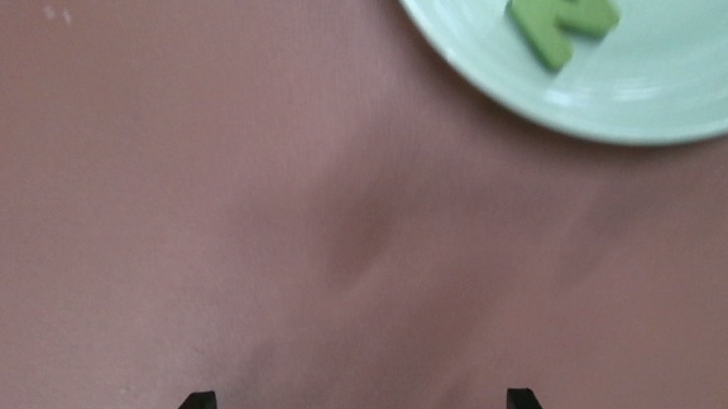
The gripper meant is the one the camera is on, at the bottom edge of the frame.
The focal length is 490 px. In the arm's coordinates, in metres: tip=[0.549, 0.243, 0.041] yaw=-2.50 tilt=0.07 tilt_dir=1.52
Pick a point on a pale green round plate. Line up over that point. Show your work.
Pale green round plate: at (697, 63)
Going straight down, the gripper lands at: (373, 340)
Error right in the image ≈ 0.124 m
Error up in the image ≈ 0.112 m
Image right, in the arm's axes = (cos(yaw), sin(yaw)) = (cos(-2.50), sin(-2.50)) = (-0.801, -0.598)
Image up, in the arm's axes = (-sin(yaw), cos(yaw)) = (0.598, -0.801)
Move = error right × image right + error up × image up = 0.124 × (-0.801, -0.598) + 0.112 × (0.598, -0.801) = (-0.032, -0.164) m
New position = tip + move = (0.549, 0.243) + (-0.032, -0.164) = (0.517, 0.079) m
Distance to move = √((-0.032)² + (-0.164)²) = 0.167 m
Lined up before the move (within 0.02 m)? 0.167 ≥ 0.02, so no
